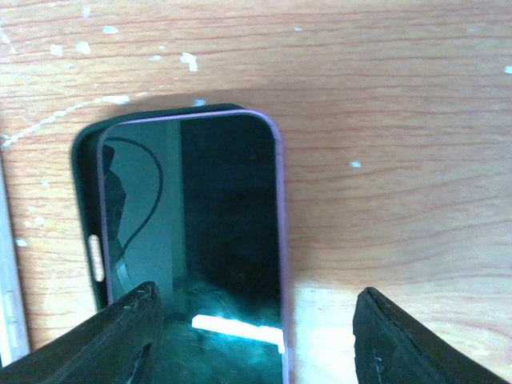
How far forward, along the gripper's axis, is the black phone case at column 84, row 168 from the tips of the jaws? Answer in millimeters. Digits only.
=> 39
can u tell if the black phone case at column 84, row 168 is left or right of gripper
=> left
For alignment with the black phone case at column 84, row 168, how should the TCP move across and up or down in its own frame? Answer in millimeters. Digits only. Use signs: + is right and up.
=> [-68, 25]
